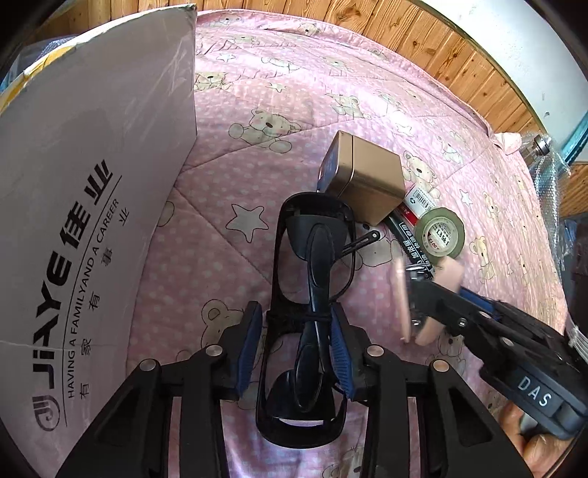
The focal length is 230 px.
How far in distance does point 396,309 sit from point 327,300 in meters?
0.067

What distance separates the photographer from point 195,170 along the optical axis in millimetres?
156

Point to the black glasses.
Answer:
[312,279]

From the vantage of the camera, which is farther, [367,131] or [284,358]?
[367,131]

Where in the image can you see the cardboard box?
[92, 228]

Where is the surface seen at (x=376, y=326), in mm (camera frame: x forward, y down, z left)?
(143, 53, -57)

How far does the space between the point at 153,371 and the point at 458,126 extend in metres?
0.616

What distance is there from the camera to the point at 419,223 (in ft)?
0.551

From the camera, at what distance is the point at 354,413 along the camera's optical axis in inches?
4.53

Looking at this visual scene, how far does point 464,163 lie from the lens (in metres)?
0.281

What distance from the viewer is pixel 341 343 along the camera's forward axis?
8.6cm

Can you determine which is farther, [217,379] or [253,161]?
[253,161]

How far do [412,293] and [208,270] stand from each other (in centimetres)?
12.7

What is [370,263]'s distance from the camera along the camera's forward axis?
16.0cm

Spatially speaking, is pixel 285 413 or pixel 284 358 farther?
pixel 284 358

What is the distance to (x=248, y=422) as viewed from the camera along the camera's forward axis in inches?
3.97

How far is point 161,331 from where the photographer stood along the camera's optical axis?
0.110 metres

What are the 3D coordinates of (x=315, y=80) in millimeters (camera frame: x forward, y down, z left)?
(251, -236, -31)
